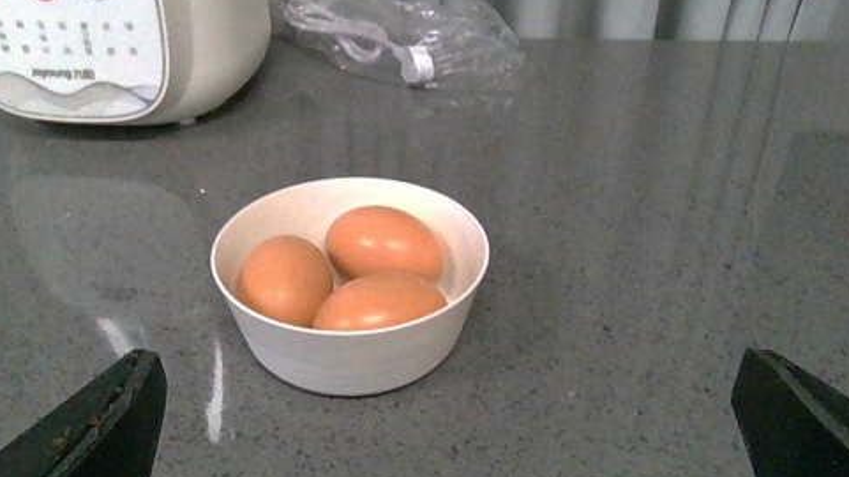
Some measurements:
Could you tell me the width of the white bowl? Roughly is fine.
approximately 110 millimetres
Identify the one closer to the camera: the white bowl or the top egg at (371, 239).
the white bowl
